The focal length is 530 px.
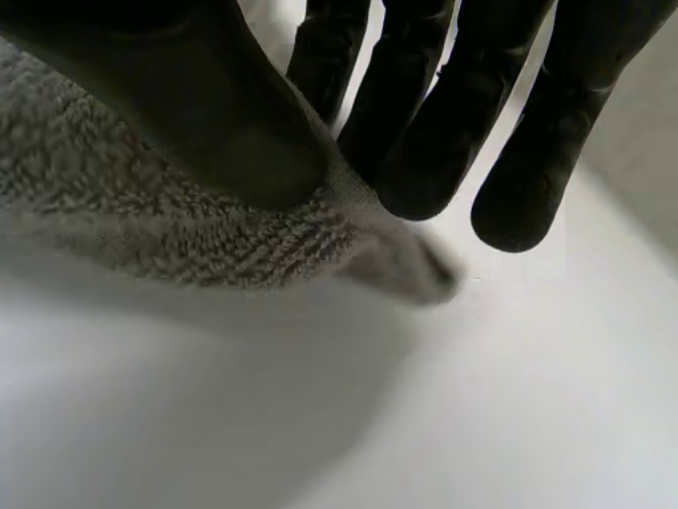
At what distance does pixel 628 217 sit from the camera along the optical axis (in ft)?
1.61

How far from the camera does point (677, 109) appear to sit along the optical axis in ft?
1.50

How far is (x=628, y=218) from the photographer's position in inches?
19.16

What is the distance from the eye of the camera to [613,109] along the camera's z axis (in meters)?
0.49
